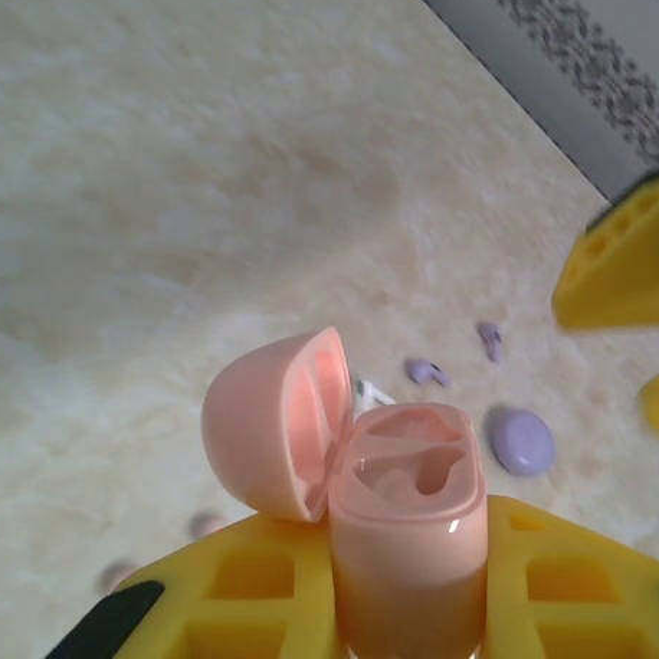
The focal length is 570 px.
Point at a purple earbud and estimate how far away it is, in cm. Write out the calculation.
Position in the image: (420, 370)
Edge pixels: (406, 363), (448, 385)
Size in pixels = √((448 − 406)² + (385 − 363)²) = 47 px
Physical size ≈ 3.5 cm
Depth = focal length × physical size / size in pixels = 570 × 3.5 / 47 = 42.4 cm
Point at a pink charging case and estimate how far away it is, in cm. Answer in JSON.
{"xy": [394, 475], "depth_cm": 7.7}
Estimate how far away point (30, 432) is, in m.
0.275
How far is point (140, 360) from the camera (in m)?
0.318
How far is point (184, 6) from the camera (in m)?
0.479
